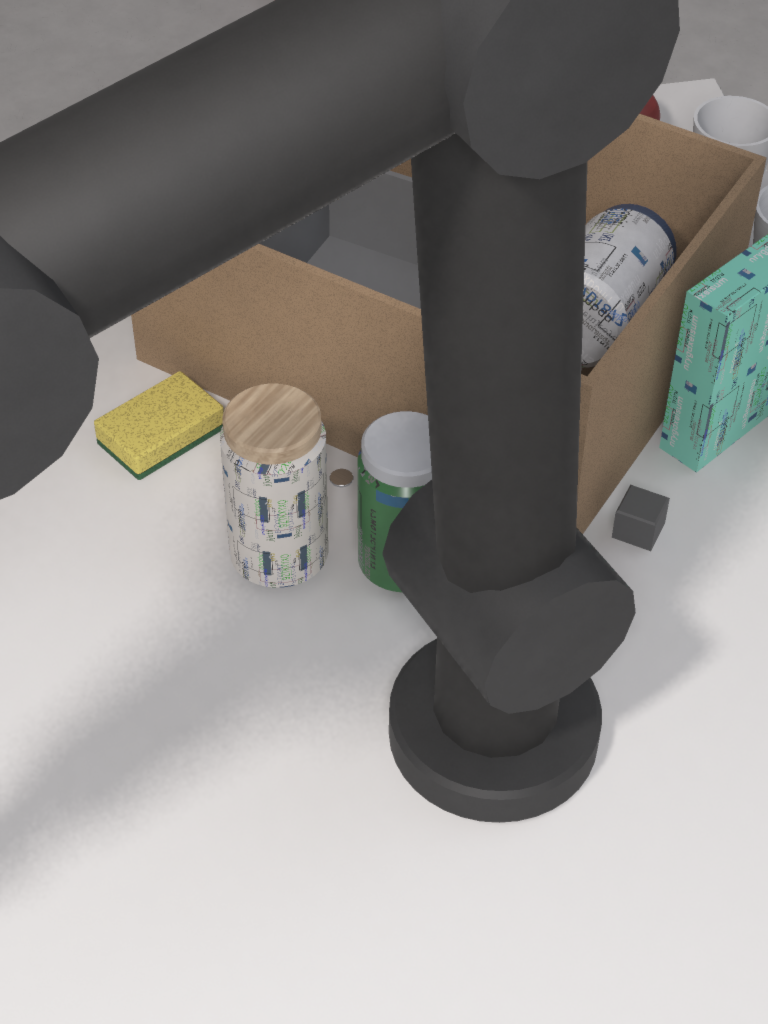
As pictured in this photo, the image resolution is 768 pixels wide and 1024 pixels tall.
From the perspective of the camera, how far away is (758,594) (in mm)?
1292

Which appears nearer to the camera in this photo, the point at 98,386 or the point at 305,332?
the point at 305,332

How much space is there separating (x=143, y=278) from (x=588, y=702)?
587 millimetres

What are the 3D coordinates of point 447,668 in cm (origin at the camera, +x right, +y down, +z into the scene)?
(4.0, 9.8, 111.3)

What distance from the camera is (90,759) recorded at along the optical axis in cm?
119.1

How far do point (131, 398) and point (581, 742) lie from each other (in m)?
0.489

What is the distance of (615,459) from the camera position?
1327 millimetres

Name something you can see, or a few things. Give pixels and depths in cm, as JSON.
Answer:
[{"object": "jar", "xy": [275, 485], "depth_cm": 120.4}, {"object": "coin", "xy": [341, 477], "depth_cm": 136.5}]

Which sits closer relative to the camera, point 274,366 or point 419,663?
point 419,663

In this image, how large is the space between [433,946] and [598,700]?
20.3 cm

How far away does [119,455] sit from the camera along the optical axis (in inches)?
53.75

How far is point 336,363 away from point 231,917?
16.76 inches

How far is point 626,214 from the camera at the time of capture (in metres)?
1.369

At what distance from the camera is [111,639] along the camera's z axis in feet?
4.131

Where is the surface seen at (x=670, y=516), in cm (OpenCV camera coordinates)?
(21.8, 0.3, 134.3)

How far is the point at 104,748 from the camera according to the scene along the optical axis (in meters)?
1.197

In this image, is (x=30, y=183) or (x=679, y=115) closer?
(x=30, y=183)

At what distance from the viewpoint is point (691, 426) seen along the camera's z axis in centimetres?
134.8
